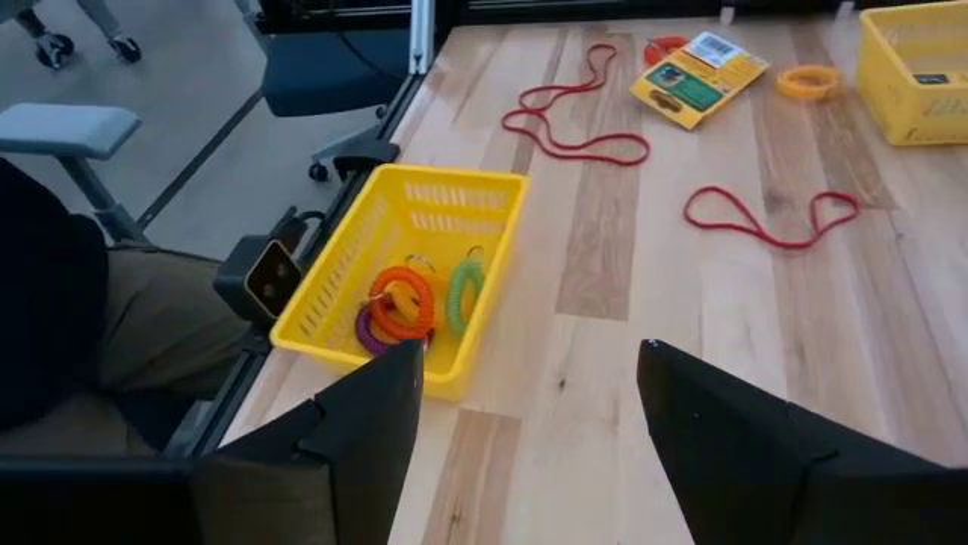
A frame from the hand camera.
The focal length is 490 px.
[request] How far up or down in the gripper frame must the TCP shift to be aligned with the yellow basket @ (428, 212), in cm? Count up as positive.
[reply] -3.0
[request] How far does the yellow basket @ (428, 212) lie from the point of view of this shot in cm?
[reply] 36.4
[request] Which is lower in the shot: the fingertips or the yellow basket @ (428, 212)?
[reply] the fingertips
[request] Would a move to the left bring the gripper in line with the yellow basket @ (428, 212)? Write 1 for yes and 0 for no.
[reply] 1
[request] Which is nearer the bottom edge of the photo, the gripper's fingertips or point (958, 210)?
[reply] the gripper's fingertips
